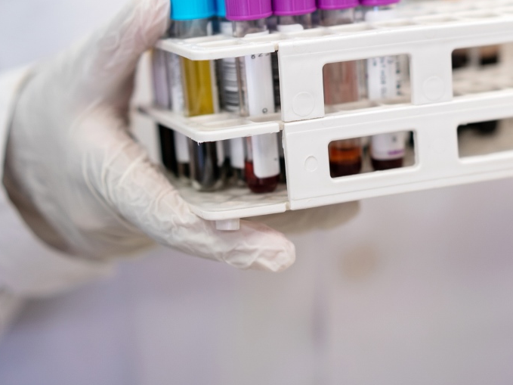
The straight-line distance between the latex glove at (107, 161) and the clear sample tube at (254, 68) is 7.1 centimeters.
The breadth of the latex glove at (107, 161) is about 10.5 centimeters.
